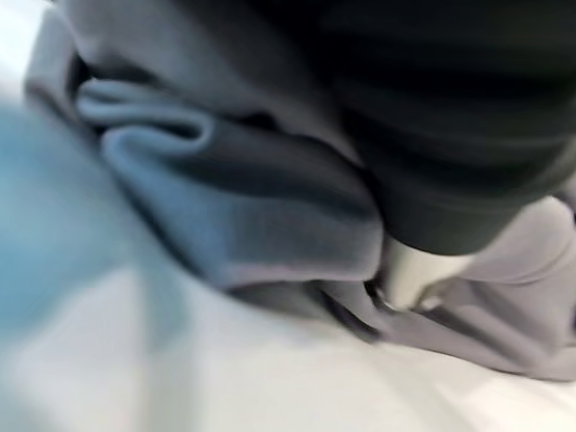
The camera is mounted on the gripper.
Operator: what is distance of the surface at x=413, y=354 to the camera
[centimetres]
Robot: Roughly 13.3 cm.
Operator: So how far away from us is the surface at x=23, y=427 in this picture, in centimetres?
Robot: Roughly 7.5 cm.
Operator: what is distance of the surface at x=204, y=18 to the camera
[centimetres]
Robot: Roughly 7.2 cm.
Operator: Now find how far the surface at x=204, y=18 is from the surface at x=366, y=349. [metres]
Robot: Roughly 0.120 m.
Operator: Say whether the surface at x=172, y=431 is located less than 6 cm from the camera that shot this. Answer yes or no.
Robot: No.
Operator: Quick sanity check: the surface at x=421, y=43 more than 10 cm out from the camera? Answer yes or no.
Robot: No.
